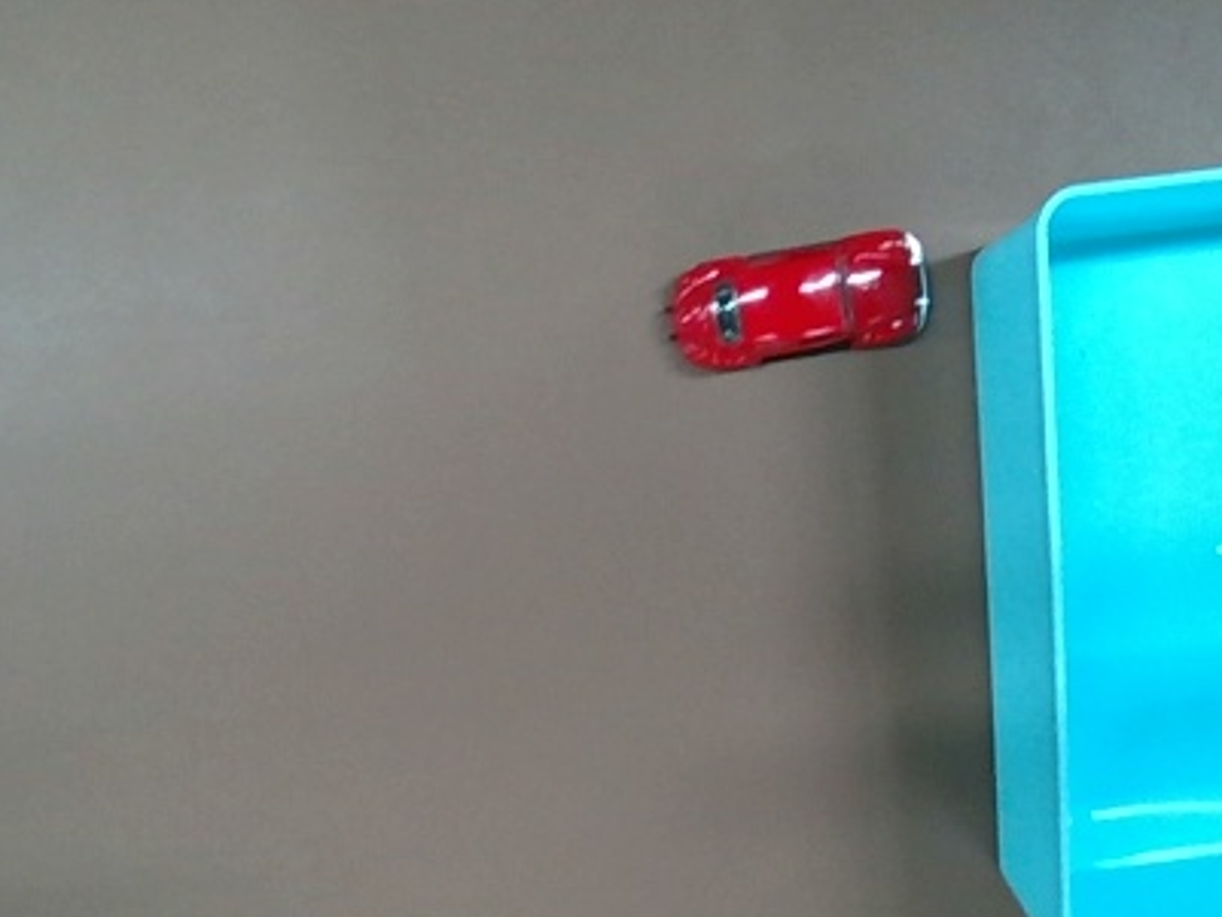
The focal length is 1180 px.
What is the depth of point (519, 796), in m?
0.522
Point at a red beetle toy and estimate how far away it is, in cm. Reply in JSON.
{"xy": [793, 303], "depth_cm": 47.7}
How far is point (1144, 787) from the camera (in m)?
0.533
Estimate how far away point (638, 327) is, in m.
0.481
